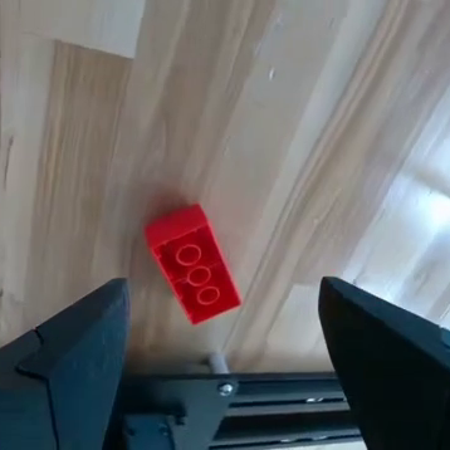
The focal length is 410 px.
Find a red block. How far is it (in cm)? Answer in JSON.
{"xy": [180, 238], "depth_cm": 20.6}
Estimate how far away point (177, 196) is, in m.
0.214
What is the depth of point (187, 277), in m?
0.218
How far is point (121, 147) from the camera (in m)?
0.192
